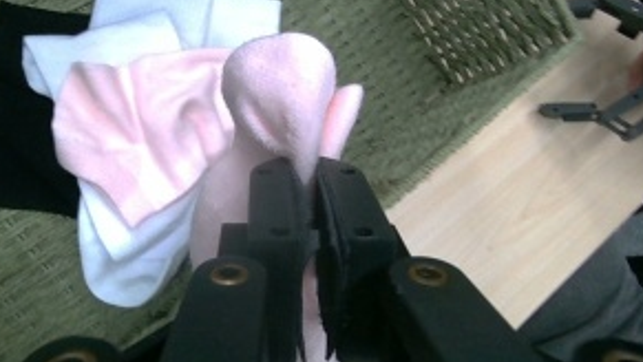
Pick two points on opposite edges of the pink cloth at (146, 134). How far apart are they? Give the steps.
True size: about 8.7 cm
Edges: (137, 61), (156, 210)
Apparent size = sqrt((156 - 137)^2 + (210 - 61)^2) = 150 px
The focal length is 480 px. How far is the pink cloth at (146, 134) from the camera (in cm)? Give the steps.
Distance = focal length * true size / apparent size = 480 * 8.7 / 150 = 27.8 cm
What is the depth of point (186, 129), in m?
0.276
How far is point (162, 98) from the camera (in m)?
0.277
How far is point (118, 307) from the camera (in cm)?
29.6
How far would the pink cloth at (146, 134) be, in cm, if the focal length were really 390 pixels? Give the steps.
Distance = focal length * true size / apparent size = 390 * 8.7 / 150 = 22.6 cm
